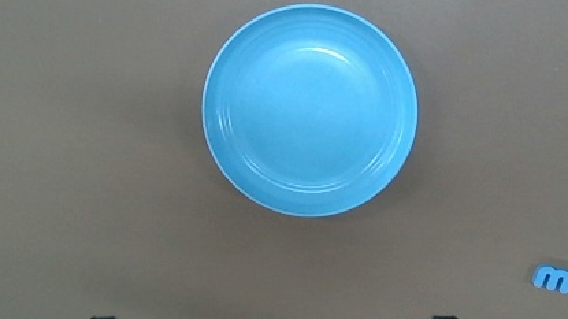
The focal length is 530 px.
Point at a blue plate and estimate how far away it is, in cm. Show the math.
Pixel: (310, 100)
Edge pixels: (203, 110), (416, 110)
Size in pixels = 416 - 203 = 213 px
True size: about 19.5 cm
Distance = focal length * true size / size in pixels = 530 * 19.5 / 213 = 48.5 cm
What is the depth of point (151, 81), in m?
0.51
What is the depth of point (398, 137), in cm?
49.2
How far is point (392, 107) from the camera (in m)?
0.49
